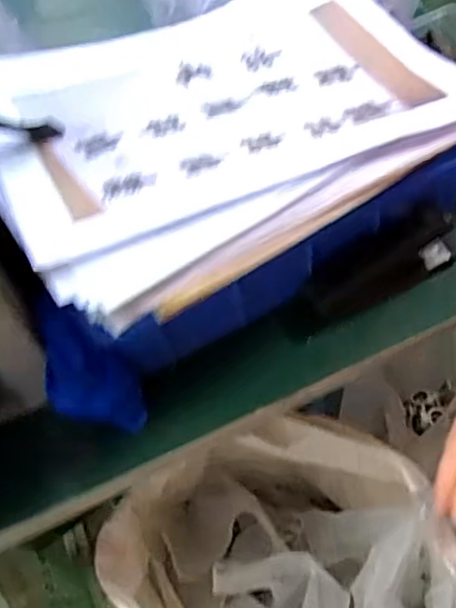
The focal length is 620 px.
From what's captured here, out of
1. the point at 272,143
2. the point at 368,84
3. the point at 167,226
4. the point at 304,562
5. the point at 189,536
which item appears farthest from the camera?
the point at 189,536

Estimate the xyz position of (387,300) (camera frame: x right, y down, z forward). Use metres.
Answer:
(0.118, -0.003, 0.450)

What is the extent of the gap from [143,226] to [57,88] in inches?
6.72

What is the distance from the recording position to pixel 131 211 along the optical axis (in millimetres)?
342

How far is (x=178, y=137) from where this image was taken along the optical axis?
38.8 cm

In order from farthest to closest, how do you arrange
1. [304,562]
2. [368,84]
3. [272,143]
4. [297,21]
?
[304,562] > [297,21] > [368,84] > [272,143]

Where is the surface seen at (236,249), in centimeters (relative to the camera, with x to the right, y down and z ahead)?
(0.5, -3.0, 33.5)

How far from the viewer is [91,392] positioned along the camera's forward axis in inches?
15.96

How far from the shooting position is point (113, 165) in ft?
1.23

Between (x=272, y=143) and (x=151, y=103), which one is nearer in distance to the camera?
(x=272, y=143)

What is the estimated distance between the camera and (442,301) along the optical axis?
44.6cm

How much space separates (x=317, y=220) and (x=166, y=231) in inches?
3.45

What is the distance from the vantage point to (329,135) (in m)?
0.38

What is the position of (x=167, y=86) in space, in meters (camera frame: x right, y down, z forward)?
(-0.041, -0.152, 0.430)

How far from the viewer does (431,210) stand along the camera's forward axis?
16.56 inches

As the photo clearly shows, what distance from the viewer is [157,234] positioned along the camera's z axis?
12.96 inches

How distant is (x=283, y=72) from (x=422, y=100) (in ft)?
0.34

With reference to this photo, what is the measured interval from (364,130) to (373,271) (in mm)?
105

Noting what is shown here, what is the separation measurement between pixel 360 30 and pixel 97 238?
276 millimetres

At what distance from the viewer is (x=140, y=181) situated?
14.20 inches

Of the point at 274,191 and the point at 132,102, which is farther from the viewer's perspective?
the point at 132,102

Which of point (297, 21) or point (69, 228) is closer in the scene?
point (69, 228)

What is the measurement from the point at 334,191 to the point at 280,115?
7.6cm
